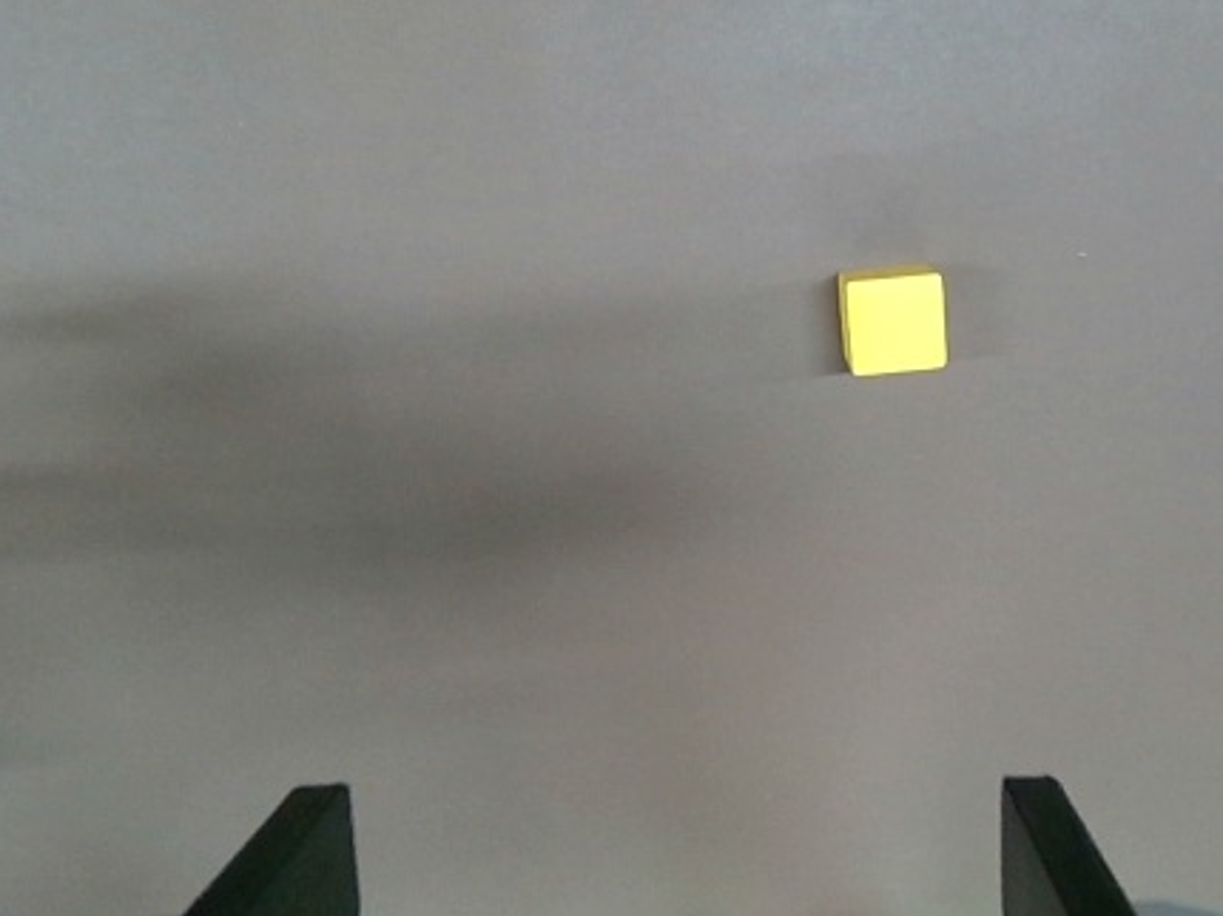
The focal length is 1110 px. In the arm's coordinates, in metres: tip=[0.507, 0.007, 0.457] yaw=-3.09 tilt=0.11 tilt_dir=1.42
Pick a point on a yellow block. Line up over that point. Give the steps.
Yellow block: at (894, 308)
Spot straight below the gripper: (742, 321)
Error right in the image ≈ 0.079 m
Error up in the image ≈ 0.013 m
Image right, in the arm's axes = (cos(yaw), sin(yaw)) = (cos(-3.09), sin(-3.09)) = (-0.999, -0.052)
Image up, in the arm's axes = (-sin(yaw), cos(yaw)) = (0.052, -0.999)
Move = error right × image right + error up × image up = 0.079 × (-0.999, -0.052) + 0.013 × (0.052, -0.999) = (-0.078, -0.017) m
Goal = tip + move = (0.507, 0.007) + (-0.078, -0.017) = (0.429, -0.010) m
Length of the move = √((-0.078)² + (-0.017)²) = 0.080 m
Lined up before the move (within 0.02 m)? 0.080 ≥ 0.02, so no
